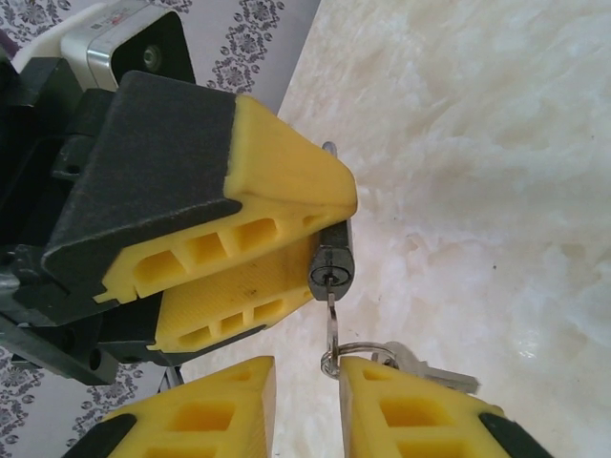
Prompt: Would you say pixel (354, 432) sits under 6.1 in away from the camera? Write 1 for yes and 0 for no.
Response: 1

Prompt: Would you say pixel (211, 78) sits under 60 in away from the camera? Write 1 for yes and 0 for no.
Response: 1

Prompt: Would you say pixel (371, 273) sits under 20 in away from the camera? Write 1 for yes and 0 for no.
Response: 1

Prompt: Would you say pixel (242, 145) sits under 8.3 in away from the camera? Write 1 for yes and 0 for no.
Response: 1

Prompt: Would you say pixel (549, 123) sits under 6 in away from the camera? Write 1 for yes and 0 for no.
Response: 0

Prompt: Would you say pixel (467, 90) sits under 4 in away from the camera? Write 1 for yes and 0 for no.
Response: 0

